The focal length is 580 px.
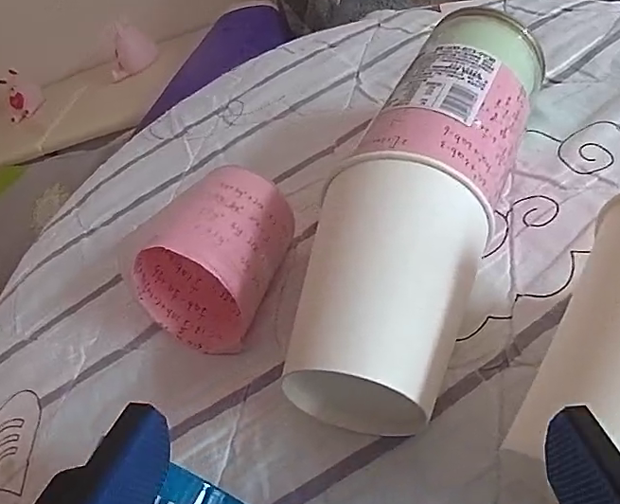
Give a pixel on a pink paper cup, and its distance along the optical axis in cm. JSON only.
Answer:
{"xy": [212, 268], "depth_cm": 23.5}

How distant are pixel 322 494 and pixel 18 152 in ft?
4.634

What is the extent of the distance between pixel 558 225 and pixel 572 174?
0.035 m

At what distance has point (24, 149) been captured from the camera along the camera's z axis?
133.5 centimetres

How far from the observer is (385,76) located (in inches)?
15.46

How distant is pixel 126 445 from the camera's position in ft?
0.321

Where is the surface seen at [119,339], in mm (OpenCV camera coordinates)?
(-102, 46, 299)

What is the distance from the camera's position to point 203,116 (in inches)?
17.71

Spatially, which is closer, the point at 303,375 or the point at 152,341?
the point at 303,375

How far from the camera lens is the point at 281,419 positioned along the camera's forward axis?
0.754 feet

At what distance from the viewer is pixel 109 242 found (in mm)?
370

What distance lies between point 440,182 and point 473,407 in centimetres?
8.3

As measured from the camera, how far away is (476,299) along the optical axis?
0.771 feet

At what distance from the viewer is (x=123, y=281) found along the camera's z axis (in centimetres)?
33.4

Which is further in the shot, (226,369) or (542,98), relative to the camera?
(542,98)

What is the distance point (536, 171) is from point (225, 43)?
805mm

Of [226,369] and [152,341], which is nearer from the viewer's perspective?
[226,369]

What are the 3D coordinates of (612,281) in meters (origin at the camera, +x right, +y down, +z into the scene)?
(0.084, 0.008, 0.148)
